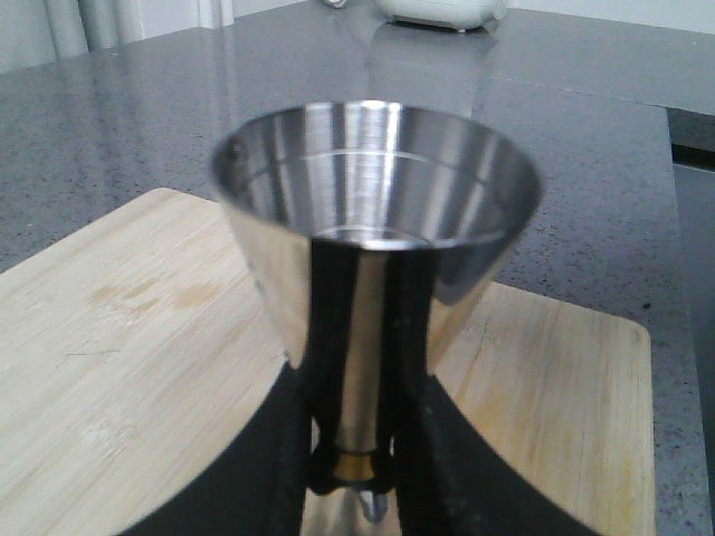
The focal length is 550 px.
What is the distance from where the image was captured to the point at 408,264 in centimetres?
6.6

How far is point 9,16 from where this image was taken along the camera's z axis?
55.6cm

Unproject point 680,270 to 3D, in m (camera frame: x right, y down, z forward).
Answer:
(0.186, 0.015, 0.320)

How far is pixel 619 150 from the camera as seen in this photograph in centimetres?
48.1

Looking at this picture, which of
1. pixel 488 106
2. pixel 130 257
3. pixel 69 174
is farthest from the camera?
pixel 488 106

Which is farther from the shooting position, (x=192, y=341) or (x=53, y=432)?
(x=192, y=341)

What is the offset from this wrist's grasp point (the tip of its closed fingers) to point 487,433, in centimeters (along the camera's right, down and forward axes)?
(4.6, 3.3, 7.7)

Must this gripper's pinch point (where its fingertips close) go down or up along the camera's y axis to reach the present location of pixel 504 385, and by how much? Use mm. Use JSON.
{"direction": "down", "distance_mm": 21}

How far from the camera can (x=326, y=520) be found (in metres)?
0.063

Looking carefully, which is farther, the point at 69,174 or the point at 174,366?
the point at 69,174

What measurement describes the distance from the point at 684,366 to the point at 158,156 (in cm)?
36.2

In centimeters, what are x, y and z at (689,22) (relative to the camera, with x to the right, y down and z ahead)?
(59.2, -39.8, 99.1)

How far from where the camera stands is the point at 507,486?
0.225 feet

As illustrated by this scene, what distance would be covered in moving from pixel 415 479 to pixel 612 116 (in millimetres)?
572

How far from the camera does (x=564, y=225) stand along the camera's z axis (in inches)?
14.30

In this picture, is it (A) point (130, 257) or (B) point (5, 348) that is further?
(A) point (130, 257)

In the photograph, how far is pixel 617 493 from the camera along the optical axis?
0.177 meters

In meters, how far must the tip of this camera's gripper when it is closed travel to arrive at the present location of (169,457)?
0.095

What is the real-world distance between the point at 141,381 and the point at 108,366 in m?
0.016

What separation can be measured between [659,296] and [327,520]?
288mm

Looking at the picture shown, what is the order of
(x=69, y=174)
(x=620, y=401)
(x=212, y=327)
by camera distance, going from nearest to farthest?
(x=620, y=401)
(x=212, y=327)
(x=69, y=174)

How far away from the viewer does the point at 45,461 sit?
0.176 metres

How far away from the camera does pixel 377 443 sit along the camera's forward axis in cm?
8.5

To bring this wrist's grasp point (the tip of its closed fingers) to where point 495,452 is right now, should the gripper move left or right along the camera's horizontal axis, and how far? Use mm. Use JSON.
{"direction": "right", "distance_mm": 19}

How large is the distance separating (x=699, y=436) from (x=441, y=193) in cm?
17.9

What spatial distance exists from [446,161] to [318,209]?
2.7 centimetres

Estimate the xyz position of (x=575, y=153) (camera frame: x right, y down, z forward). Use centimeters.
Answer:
(18.5, -7.8, 47.1)
